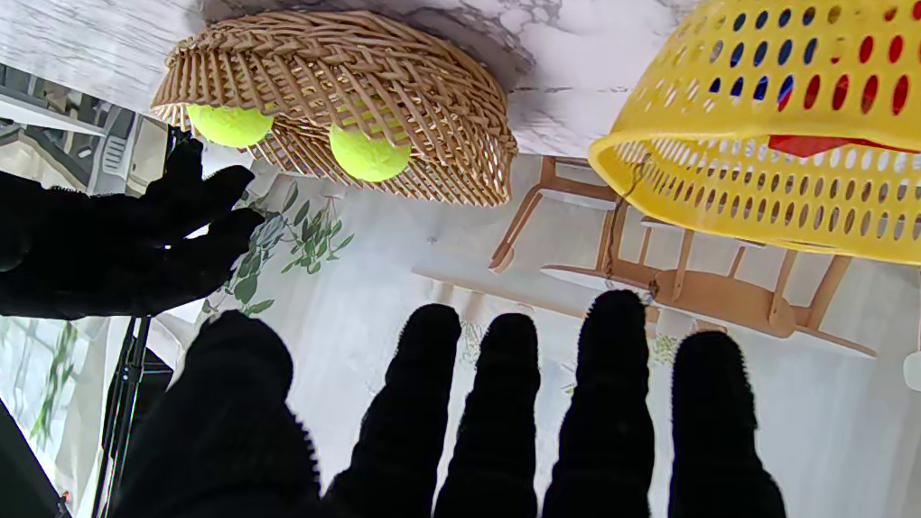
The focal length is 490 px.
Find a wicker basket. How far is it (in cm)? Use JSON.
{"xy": [341, 69], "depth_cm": 26.2}
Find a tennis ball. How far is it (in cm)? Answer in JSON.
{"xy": [233, 127], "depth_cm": 38.9}
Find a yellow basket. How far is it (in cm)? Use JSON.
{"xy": [835, 127], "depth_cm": 13.2}
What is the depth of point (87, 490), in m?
1.434
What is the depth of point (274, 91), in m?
0.266
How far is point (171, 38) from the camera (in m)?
0.416
